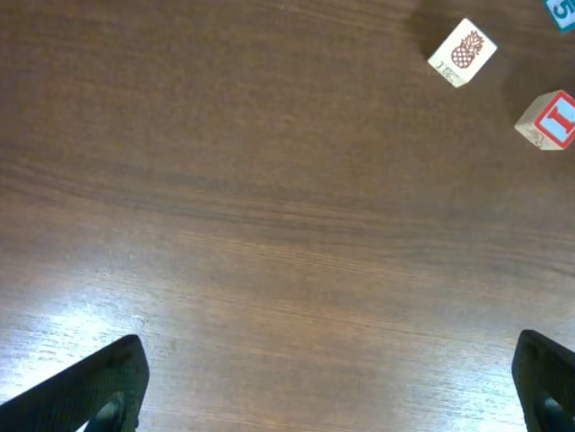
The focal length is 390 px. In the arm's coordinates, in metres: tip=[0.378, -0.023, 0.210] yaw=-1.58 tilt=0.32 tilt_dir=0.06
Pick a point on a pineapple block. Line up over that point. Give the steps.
Pineapple block: pixel (466, 49)
Where the gripper would land: (338, 222)
Offset right in the picture ≈ 0.086 m
Offset up in the picture ≈ 0.123 m
Picture right, in the arm's axes = (cos(yaw), sin(yaw)) = (cos(-1.58), sin(-1.58)) = (-0.009, -1.000)
Picture up, in the arm's axes = (-sin(yaw), cos(yaw)) = (1.000, -0.009)
Move = offset right · picture right + offset up · picture up = 0.086 · (-0.009, -1.000) + 0.123 · (1.000, -0.009) = (0.122, -0.087) m
New position = tip + move = (0.378, -0.023) + (0.122, -0.087) = (0.500, -0.110) m
Length of the move = √(0.122² + (-0.087)²) = 0.150 m
Lined up before the move (within 0.02 m)? 0.150 ≥ 0.02, so no
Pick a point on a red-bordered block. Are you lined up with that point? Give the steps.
Red-bordered block: pixel (562, 120)
Where the gripper would land: (338, 222)
Offset right in the picture ≈ 0.155 m
Offset up in the picture ≈ 0.077 m
Picture right, in the arm's axes = (cos(yaw), sin(yaw)) = (cos(-1.58), sin(-1.58)) = (-0.009, -1.000)
Picture up, in the arm's axes = (-sin(yaw), cos(yaw)) = (1.000, -0.009)
Move = offset right · picture right + offset up · picture up = 0.155 · (-0.009, -1.000) + 0.077 · (1.000, -0.009) = (0.076, -0.156) m
New position = tip + move = (0.378, -0.023) + (0.076, -0.156) = (0.454, -0.179) m
Length of the move = √(0.076² + (-0.156)²) = 0.174 m
Lined up (within 0.02 m)? 0.174 ≥ 0.02, so no
